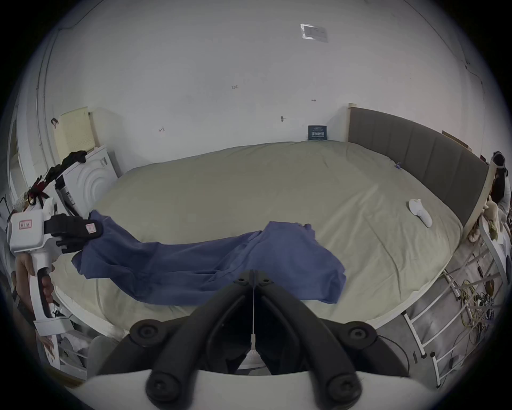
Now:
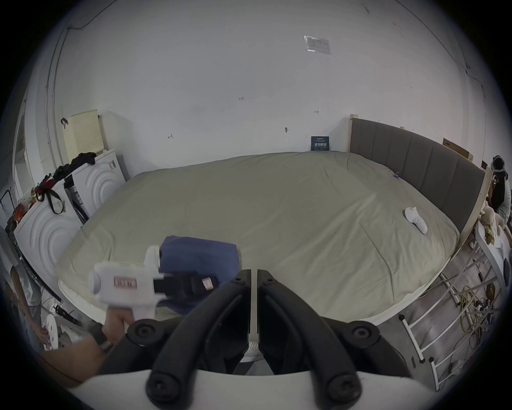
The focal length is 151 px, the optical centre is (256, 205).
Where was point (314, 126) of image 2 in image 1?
[310, 115]
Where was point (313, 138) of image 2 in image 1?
[310, 127]
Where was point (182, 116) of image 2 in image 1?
[173, 108]
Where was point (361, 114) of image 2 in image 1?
[360, 103]
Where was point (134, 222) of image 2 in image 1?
[124, 221]
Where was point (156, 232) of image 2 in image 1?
[146, 230]
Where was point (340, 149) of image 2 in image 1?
[339, 139]
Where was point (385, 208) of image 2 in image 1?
[388, 199]
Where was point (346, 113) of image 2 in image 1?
[345, 102]
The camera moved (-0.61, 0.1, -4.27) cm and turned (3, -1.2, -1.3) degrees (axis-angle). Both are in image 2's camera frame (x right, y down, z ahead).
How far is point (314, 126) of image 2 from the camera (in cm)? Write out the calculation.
Same point in image 1: (310, 115)
Lens distortion: too large to triangulate
Depth by eye ≈ 111.1 cm
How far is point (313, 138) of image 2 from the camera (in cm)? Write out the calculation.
Same point in image 1: (310, 127)
Lens distortion: too large to triangulate
Depth by eye ≈ 116.4 cm
